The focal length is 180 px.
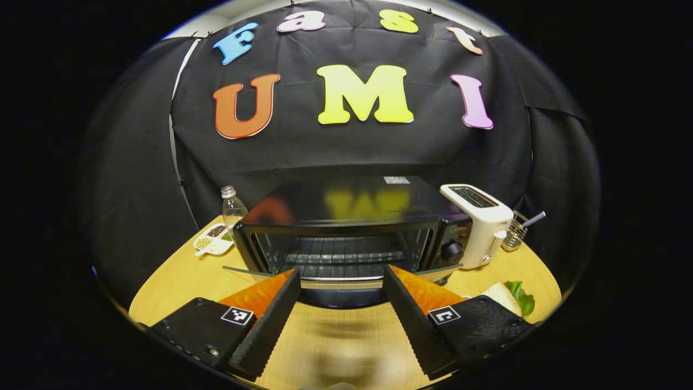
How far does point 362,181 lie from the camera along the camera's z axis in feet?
1.103

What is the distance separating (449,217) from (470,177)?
55.5 cm

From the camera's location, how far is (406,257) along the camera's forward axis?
0.288 meters

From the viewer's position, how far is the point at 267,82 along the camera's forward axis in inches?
19.17

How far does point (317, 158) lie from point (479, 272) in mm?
594

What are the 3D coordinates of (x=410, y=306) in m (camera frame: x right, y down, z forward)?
(0.039, 0.075, 0.081)

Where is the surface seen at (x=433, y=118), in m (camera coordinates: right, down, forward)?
(0.314, -0.314, 0.530)

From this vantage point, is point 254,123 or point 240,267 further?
point 254,123

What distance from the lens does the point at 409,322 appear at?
0.073 metres

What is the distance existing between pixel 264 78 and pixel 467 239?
796 millimetres

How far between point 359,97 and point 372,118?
0.100 meters

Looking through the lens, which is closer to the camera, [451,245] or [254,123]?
[451,245]

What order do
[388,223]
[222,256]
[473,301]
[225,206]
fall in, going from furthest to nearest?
1. [222,256]
2. [225,206]
3. [388,223]
4. [473,301]

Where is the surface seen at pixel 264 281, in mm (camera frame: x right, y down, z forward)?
(-63, 76, 111)

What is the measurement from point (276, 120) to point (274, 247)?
19.55 inches

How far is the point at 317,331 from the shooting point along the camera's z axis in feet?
0.635

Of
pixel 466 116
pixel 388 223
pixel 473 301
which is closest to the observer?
pixel 473 301

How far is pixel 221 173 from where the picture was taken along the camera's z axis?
580 millimetres

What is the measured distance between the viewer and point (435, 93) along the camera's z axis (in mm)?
504

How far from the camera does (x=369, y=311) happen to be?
0.761ft

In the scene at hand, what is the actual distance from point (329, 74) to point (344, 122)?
22.8 centimetres

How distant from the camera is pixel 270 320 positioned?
0.222 ft

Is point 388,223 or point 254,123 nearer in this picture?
point 388,223
